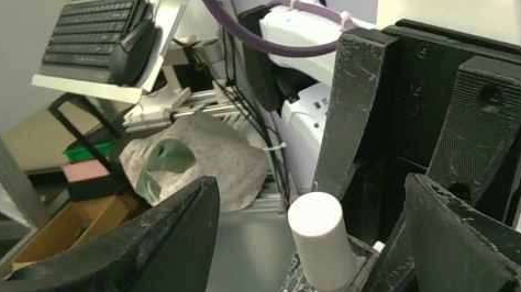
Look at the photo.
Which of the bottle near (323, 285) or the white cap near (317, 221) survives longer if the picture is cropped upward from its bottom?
the white cap
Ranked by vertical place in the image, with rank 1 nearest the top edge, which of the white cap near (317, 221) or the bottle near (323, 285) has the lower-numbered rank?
the white cap
